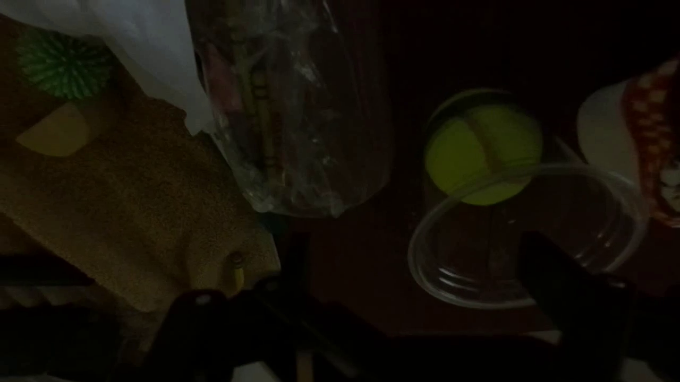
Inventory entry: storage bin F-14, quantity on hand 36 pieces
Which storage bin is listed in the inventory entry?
Bin F-14
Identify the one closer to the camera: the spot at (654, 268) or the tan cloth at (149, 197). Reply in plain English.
That's the tan cloth at (149, 197).
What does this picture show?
A dim view from a gripper's camera shows a tan cloth, a green spiky ball, a clear plastic package, a yellow-green ball, a clear round plastic container and a red and white item on a dark surface.
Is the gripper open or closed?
The gripper looks open, with its dark fingers spread apart.
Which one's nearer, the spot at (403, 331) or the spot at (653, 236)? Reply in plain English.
Looks like the spot at (653, 236).
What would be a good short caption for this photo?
Assorted household items on a dark table, seen in low light by a gripper's camera.
